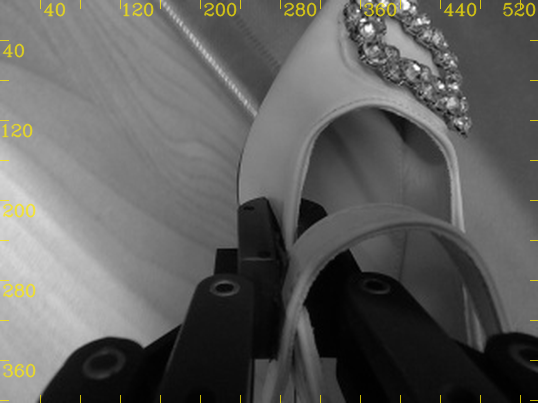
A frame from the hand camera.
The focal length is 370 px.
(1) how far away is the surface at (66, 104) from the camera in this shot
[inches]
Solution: 5.8
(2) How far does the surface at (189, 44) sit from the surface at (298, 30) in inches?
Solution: 2.1
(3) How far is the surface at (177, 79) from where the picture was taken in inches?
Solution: 6.3
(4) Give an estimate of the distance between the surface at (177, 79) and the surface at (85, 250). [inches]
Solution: 3.3
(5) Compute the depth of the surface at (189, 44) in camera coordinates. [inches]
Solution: 6.3
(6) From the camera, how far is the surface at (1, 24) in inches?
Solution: 5.7
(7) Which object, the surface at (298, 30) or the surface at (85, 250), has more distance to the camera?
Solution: surface at (298, 30)
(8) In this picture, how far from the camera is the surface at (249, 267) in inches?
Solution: 3.0
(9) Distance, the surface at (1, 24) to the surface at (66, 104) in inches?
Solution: 1.7
